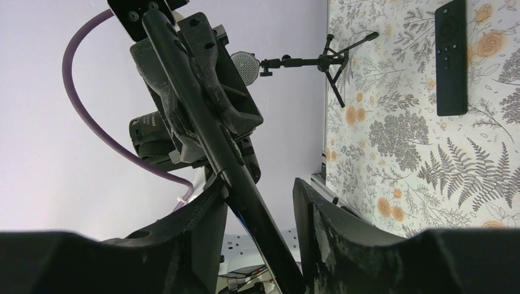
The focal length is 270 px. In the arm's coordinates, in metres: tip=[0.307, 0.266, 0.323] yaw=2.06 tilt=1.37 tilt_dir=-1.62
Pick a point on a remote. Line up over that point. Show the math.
Remote: at (450, 15)
Where the gripper would land: right of the image
Error right in the image ≈ -0.199 m
Error up in the image ≈ 0.117 m
Image right, in the arm's axes = (cos(yaw), sin(yaw)) = (cos(2.06), sin(2.06)) = (-0.470, 0.883)
Image up, in the arm's axes = (-sin(yaw), cos(yaw)) = (-0.883, -0.470)
Move = error right × image right + error up × image up = -0.199 × (-0.470, 0.883) + 0.117 × (-0.883, -0.470) = (-0.010, -0.231) m
Goal = tip + move = (0.307, 0.266) + (-0.010, -0.231) = (0.297, 0.035) m
Distance to move = √((-0.010)² + (-0.231)²) = 0.231 m
Already lined up (within 0.02 m)? 0.231 ≥ 0.02, so no
